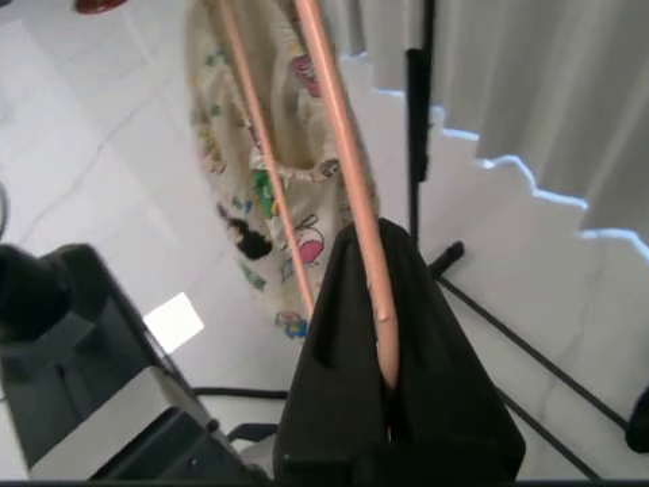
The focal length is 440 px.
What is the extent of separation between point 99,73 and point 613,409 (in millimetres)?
2436

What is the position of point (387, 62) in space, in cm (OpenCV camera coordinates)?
(24.1, -69.4, 168.0)

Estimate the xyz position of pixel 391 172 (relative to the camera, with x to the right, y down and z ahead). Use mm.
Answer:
(231, -246, 1520)

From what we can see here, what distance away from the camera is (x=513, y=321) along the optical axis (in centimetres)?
116.4

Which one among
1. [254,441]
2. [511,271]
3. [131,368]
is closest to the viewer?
[131,368]

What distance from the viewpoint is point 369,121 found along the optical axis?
168.2 cm

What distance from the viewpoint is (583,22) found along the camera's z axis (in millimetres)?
1053

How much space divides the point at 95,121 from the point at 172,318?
1.12 metres

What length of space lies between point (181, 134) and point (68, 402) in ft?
4.97

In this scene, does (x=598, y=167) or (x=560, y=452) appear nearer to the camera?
(x=560, y=452)

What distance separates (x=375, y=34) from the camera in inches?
65.86

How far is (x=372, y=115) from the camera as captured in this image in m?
1.70

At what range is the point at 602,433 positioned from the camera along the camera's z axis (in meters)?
0.99

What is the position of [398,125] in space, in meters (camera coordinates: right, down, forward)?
(0.276, -0.444, 1.642)

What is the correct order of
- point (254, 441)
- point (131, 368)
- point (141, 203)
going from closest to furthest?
point (131, 368)
point (254, 441)
point (141, 203)

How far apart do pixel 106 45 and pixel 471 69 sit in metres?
1.89

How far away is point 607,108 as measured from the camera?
3.683 feet

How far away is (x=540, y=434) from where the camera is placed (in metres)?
1.00

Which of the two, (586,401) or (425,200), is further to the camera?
(425,200)

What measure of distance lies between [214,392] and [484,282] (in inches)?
31.76

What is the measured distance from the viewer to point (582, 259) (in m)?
1.23

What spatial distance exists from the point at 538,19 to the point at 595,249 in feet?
2.13
